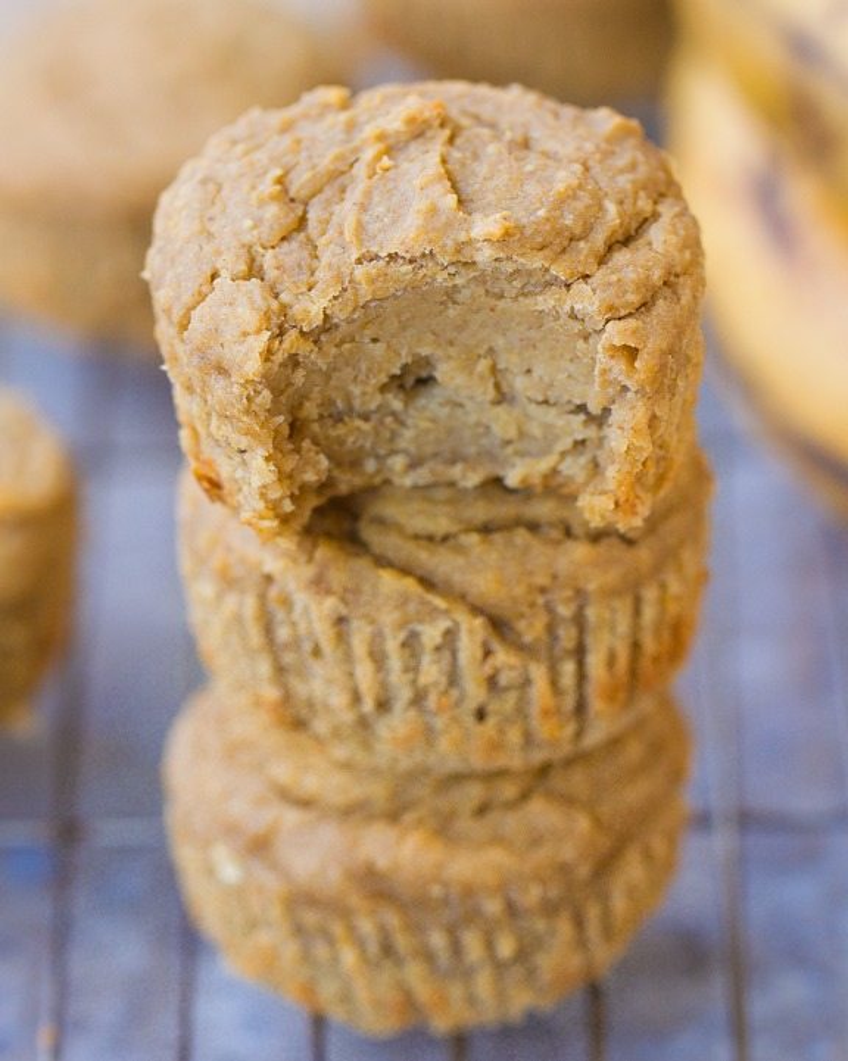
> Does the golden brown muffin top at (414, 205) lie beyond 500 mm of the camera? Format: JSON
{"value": false}
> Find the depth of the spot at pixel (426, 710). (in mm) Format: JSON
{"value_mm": 351}
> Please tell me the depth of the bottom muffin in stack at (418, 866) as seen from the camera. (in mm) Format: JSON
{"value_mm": 368}
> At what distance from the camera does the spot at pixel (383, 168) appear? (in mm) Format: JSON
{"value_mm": 326}
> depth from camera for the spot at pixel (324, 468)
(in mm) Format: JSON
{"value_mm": 337}
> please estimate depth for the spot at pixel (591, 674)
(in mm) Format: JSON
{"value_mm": 353}
